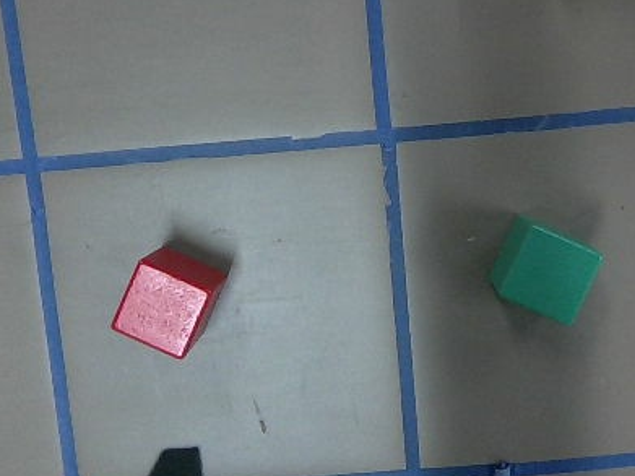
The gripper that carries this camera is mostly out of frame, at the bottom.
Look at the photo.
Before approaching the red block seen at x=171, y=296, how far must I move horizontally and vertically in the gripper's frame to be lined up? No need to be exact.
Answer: The gripper should go 0.14 m left and 0.04 m down.
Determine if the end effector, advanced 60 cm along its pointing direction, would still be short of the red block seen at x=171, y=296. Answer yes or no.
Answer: no
